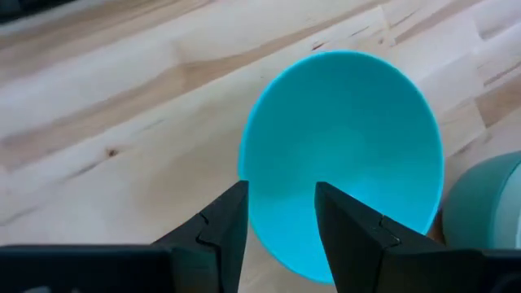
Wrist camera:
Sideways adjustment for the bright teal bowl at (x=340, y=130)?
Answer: right by 5.6 cm
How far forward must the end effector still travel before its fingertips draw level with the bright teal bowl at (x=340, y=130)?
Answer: approx. 12.1 cm
